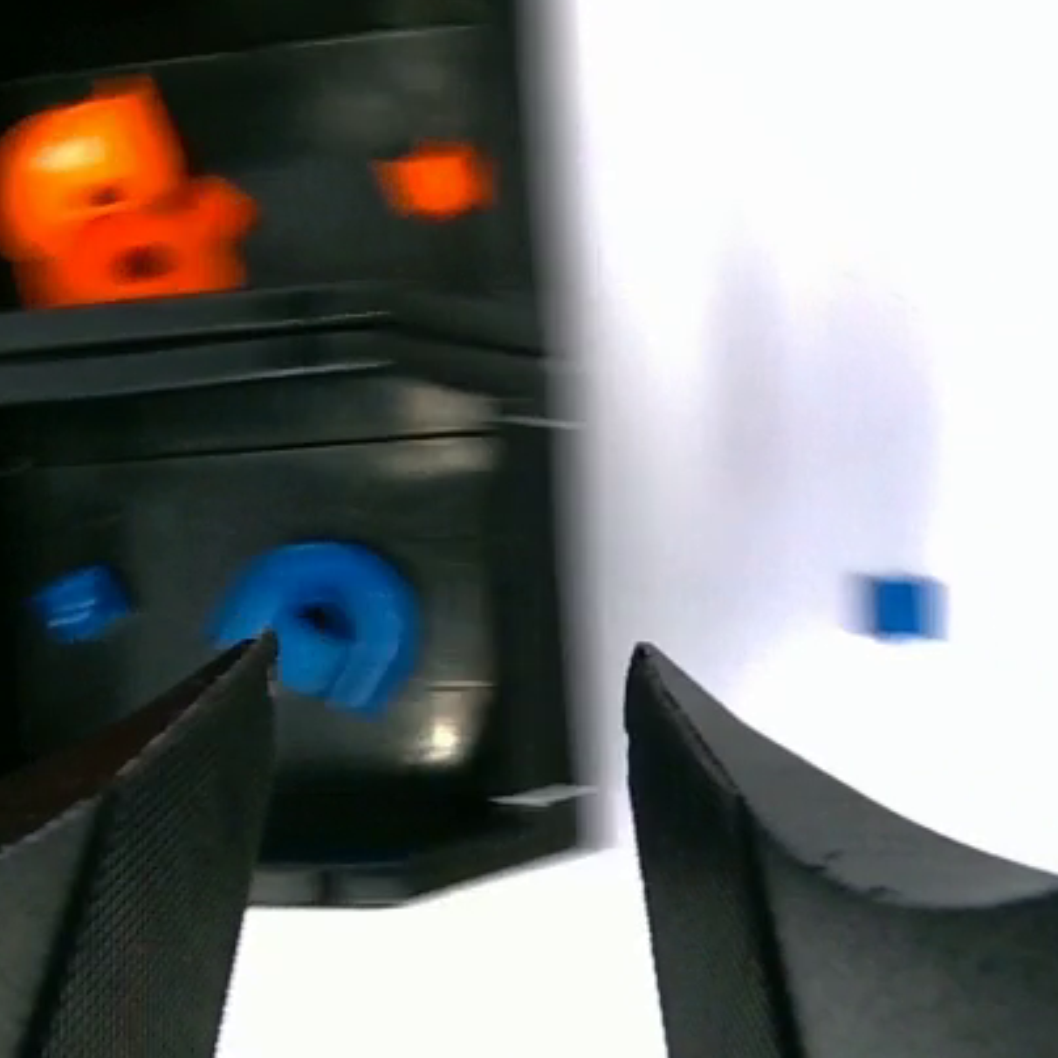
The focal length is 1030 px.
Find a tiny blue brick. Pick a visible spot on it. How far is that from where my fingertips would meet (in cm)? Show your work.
Where the fingertips would meet: at (448, 662), depth ≈ 14.9 cm
Tiny blue brick: at (82, 601), depth ≈ 29.4 cm
Forward = object depth - fingertip depth = 29.4 - 14.9 = 14.5 cm
Right of the fingertips ≈ -11.1 cm
Down from the fingertips ≈ 0.0 cm
Straight-line distance = sqrt(forward^2 + right^2 + down^2) = sqrt(14.5^2 + (-11.1)^2 + 0.0^2) = 18.3 cm
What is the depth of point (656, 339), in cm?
28.2
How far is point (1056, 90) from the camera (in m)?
0.271
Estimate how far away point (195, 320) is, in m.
0.215
